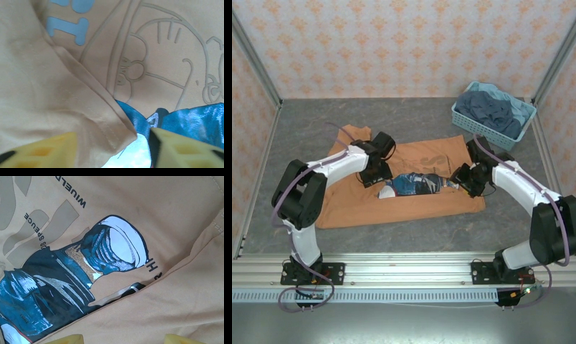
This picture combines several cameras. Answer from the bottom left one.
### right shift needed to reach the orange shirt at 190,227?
Yes

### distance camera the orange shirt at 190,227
Around 11.9 cm

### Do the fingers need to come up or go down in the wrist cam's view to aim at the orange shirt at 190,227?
Up

